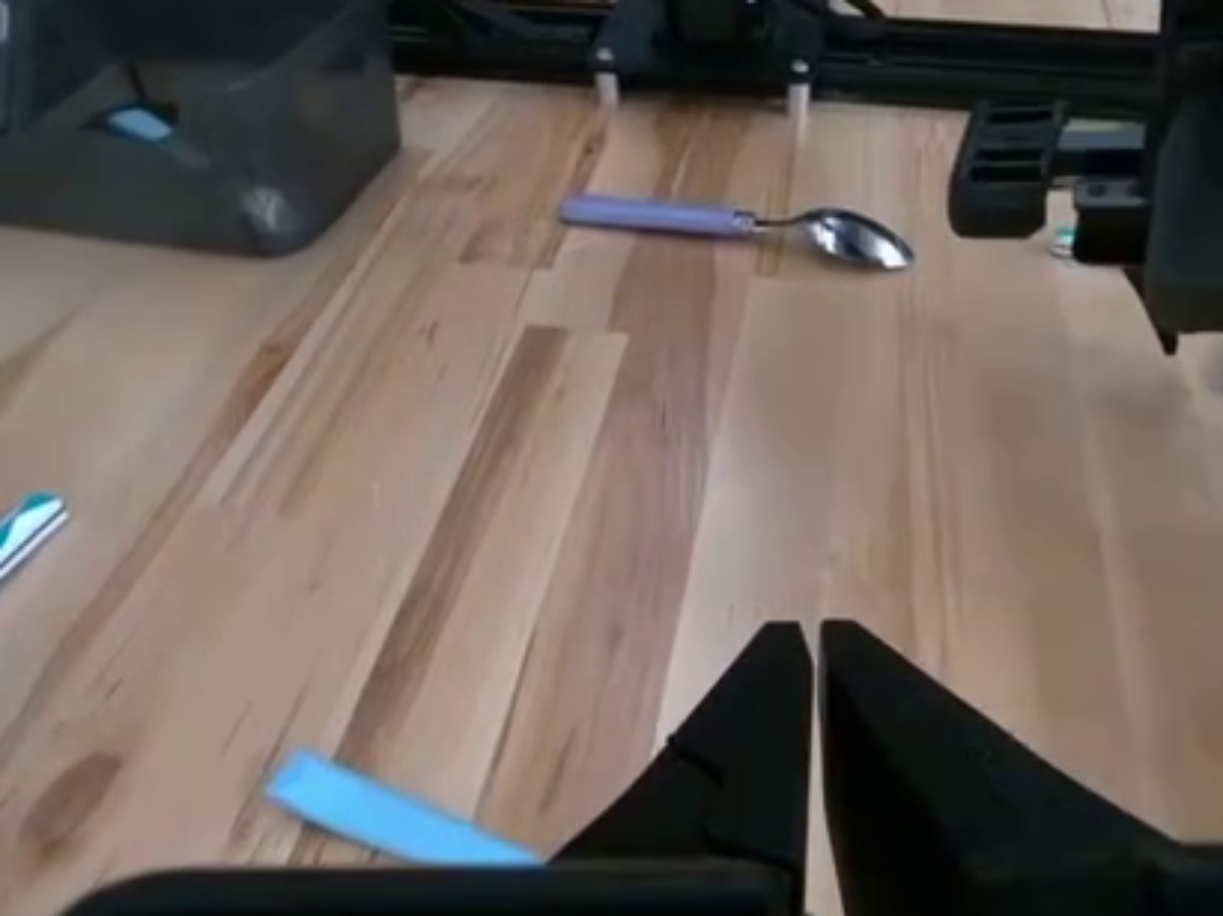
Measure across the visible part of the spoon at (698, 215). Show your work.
True span ≈ 15.9 cm
Edge pixels: (575, 197), (908, 246)
Apparent span = √((908 - 575)² + (246 - 197)²) = 337 px
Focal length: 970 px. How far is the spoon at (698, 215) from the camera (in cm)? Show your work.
Depth = focal length · true span / apparent span = 970 · 15.9 / 337 = 45.8 cm
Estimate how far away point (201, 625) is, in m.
0.301
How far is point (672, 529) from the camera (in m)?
0.328
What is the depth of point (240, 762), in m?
0.270
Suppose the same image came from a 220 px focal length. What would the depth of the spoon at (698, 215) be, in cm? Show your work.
Depth = focal length · true span / apparent span = 220 · 15.9 / 337 = 10.4 cm
